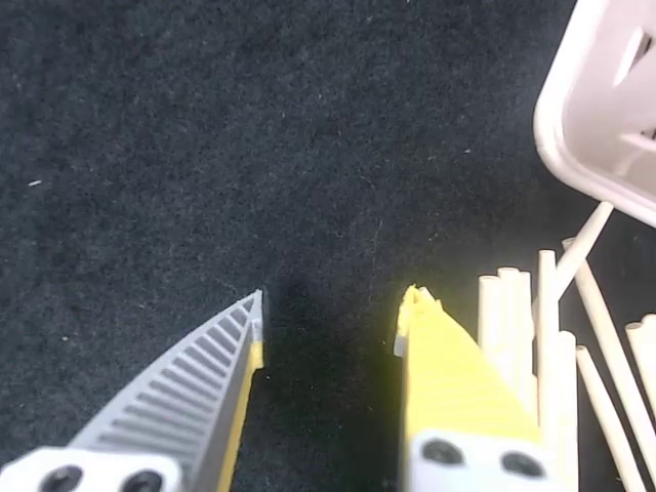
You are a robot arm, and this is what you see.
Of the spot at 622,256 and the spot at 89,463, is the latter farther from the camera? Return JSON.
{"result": false}

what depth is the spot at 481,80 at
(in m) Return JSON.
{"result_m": 0.137}

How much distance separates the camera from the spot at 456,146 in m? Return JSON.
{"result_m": 0.137}

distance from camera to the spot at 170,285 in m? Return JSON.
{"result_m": 0.130}

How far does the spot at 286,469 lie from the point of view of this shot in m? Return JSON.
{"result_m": 0.137}

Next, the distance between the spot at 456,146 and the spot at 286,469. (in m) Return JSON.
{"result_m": 0.107}

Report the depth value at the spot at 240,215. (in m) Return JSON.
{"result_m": 0.131}

